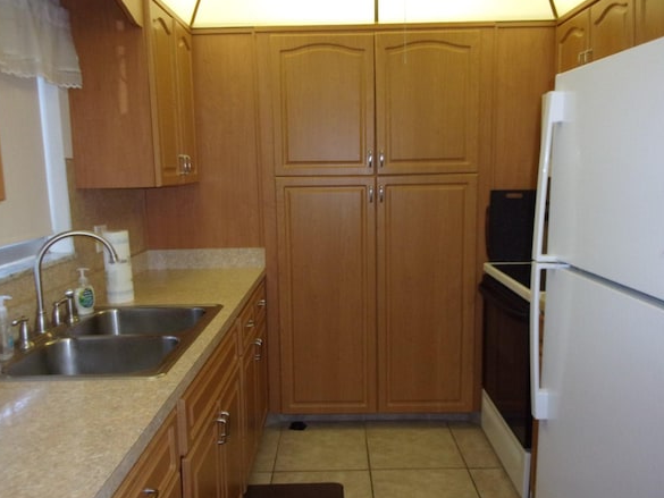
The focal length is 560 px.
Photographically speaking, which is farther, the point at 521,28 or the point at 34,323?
the point at 521,28

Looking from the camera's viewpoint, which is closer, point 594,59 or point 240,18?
point 594,59

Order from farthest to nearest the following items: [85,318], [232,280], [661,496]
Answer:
[232,280]
[85,318]
[661,496]

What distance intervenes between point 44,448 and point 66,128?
1.51 metres

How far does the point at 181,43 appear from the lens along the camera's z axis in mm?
2647

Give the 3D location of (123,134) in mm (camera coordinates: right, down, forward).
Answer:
(-819, -450, 2232)

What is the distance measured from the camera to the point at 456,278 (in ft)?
9.75

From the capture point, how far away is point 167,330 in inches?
86.2

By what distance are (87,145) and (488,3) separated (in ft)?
6.76

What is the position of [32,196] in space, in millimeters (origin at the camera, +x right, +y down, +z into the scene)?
(-1079, -188, 2051)

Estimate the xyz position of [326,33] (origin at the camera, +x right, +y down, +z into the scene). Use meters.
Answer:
(-0.03, -1.07, 2.81)

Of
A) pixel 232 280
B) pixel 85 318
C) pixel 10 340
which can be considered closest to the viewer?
pixel 10 340

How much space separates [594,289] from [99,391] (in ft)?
4.02

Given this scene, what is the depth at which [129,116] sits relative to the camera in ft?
7.27

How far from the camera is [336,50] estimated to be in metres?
2.82

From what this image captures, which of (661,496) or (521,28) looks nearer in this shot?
(661,496)

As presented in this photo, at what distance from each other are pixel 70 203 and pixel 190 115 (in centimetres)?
80

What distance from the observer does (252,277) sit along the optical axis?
2735mm

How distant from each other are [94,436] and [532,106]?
255cm

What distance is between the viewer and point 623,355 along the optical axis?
1262 millimetres

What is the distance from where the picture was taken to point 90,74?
2.19 metres

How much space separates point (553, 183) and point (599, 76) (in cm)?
35

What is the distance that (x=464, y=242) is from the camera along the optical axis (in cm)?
294
